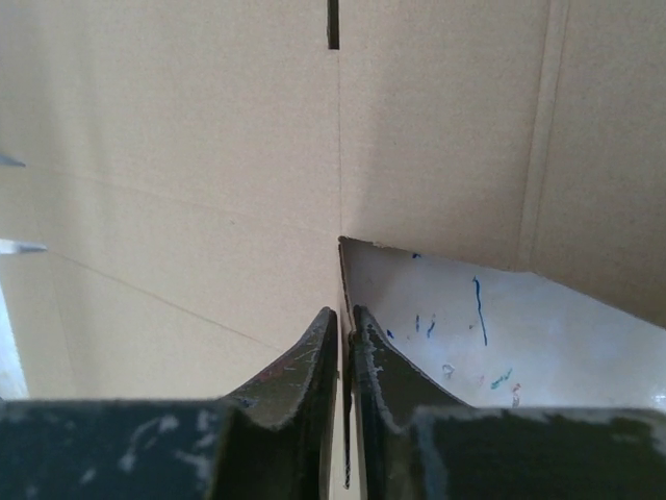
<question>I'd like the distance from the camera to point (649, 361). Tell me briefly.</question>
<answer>Point (649, 361) sits 12.5 cm from the camera.</answer>
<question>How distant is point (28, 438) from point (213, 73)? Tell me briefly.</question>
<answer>As the crow flies, point (213, 73) to point (28, 438) is 17.6 cm.</answer>
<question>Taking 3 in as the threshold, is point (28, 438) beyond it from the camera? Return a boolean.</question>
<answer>False</answer>
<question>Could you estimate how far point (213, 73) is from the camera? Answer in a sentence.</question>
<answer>The estimated depth of point (213, 73) from the camera is 18.5 cm.</answer>
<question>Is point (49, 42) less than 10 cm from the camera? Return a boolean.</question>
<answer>False</answer>
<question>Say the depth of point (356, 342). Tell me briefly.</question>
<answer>Looking through the camera, point (356, 342) is about 11.3 cm away.</answer>
